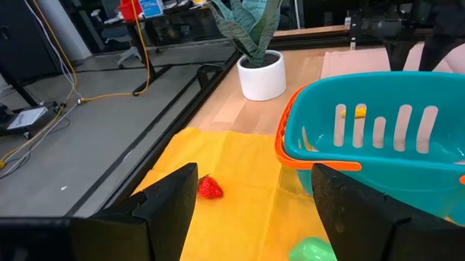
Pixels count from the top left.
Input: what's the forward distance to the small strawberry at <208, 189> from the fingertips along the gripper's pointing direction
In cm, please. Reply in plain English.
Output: In the pointing direction, the distance still to close between the jaws and the small strawberry at <208, 189> is 17.0 cm.
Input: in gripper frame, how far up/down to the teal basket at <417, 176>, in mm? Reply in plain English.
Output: The up/down move of the end effector in its own frame that lines it up with the teal basket at <417, 176> is 39 mm down.
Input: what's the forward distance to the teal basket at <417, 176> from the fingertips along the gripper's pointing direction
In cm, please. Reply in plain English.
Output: In the pointing direction, the distance still to close between the jaws and the teal basket at <417, 176> is 6.3 cm.
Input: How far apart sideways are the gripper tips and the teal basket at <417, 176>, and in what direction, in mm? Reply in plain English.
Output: Measured sideways from the fingers, the position of the teal basket at <417, 176> is 133 mm to the right.
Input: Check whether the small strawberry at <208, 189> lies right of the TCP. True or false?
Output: False.
